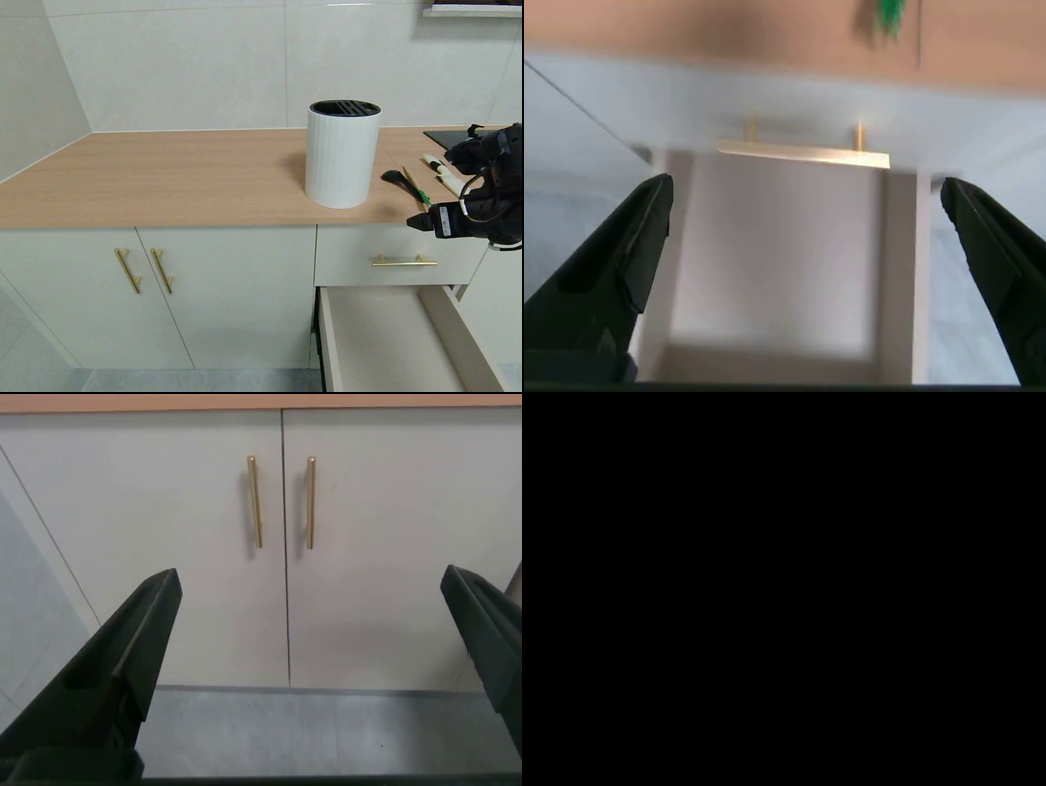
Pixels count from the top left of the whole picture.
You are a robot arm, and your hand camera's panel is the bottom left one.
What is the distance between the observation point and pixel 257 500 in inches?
19.67

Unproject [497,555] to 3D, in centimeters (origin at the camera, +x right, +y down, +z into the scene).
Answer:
(39.2, -5.7, 56.1)

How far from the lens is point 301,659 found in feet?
2.58

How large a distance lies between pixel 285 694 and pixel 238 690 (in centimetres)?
12.7

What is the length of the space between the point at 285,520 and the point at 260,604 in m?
0.19

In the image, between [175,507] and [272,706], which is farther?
[272,706]

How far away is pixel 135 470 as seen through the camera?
0.51 metres

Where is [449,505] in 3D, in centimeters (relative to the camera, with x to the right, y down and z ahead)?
(27.9, -12.5, 50.8)

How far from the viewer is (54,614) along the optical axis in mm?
666

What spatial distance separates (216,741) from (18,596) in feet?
1.76

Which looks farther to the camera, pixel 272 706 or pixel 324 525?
pixel 272 706

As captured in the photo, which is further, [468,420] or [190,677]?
[190,677]

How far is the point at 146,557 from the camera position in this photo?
0.62 metres

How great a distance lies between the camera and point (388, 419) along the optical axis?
43.4 cm

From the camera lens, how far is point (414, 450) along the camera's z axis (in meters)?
0.46

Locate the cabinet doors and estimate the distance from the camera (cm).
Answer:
(278, 547), 58.2 cm

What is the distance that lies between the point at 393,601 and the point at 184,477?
41.8 centimetres

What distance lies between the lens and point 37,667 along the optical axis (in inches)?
24.84
